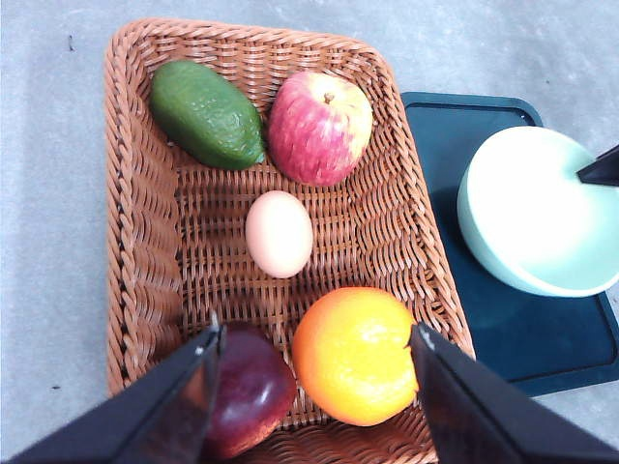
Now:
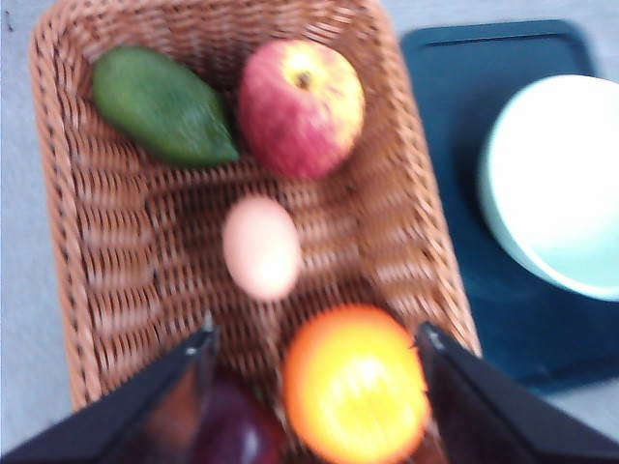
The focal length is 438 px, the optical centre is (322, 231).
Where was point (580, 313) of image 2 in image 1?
[546, 329]
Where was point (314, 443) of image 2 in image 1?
[321, 398]
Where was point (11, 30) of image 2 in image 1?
[71, 50]
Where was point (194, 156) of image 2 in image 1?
[230, 151]
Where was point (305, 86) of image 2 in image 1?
[328, 102]
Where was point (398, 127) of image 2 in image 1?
[399, 145]
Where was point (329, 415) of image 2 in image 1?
[341, 367]
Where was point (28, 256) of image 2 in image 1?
[59, 231]
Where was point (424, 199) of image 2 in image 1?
[419, 200]
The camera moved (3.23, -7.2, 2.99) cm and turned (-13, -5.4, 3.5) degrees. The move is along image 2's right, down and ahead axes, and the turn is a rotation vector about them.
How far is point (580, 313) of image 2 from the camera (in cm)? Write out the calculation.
Match in image 1: (546, 329)
Lens distortion: small
With the camera's turn undone = (546, 329) rotated by (13, 5.4, -3.5) degrees = (598, 215)
Disparity in y = 215 - 313 = -98 px
Pixels from centre = 215 - 231 = -16 px
Depth = (focal length · move down - pixels from centre · move ahead) / disparity = (438 · (-7.2) - (-16) · 2.99) / (-98) = (-3153.6 - (-47.84)) / (-98) = -3105.76 / (-98) = 31.7 cm
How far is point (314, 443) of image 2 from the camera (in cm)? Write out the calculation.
Match in image 1: (321, 398)
Lens distortion: small
With the camera's turn undone = (321, 398) rotated by (13, 5.4, -3.5) degrees = (368, 291)
Disparity in y = 291 - 443 = -152 px
Pixels from centre = 291 - 231 = 60 px
Depth = (focal length · move down - pixels from centre · move ahead) / disparity = (438 · (-7.2) - 60 · 2.99) / (-152) = (-3153.6 - 179.4) / (-152) = -3333 / (-152) = 21.9 cm
